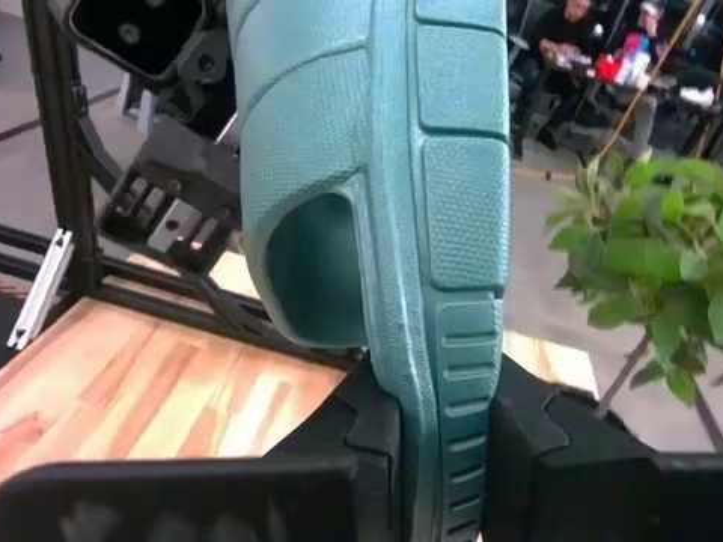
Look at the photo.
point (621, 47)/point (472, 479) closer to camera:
point (472, 479)
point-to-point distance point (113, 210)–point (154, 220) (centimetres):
1.7
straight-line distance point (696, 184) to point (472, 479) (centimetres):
37.9
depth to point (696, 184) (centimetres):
35.7
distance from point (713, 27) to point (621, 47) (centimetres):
69.8
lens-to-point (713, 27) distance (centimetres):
371.4
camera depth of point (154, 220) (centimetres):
23.7
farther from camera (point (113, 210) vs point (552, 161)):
point (552, 161)
